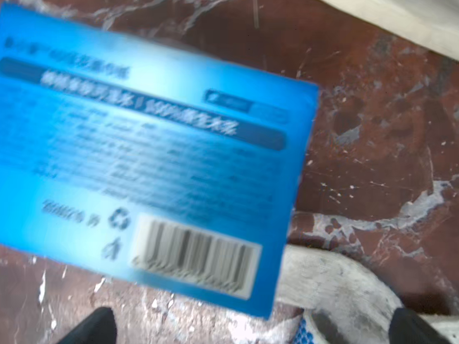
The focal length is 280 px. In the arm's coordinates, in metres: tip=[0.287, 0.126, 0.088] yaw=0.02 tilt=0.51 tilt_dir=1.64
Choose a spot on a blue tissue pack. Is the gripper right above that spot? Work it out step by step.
Blue tissue pack: pixel (133, 163)
Spot straight below the gripper: (252, 303)
Gap right in the picture ≈ -0.045 m
Gap up in the picture ≈ 0.049 m
Picture right, in the arm's axes = (cos(yaw), sin(yaw)) = (cos(0.02), sin(0.02)) = (1.000, 0.020)
Picture up, in the arm's axes = (-sin(yaw), cos(yaw)) = (-0.020, 1.000)
Move = gap right × picture right + gap up × picture up = -0.045 × (1.000, 0.020) + 0.049 × (-0.020, 1.000) = (-0.046, 0.048) m
Goal = tip + move = (0.287, 0.126) + (-0.046, 0.048) = (0.241, 0.174) m
Length of the move = √((-0.046)² + 0.048²) = 0.066 m
Lined up (within 0.02 m)? 0.066 ≥ 0.02, so no
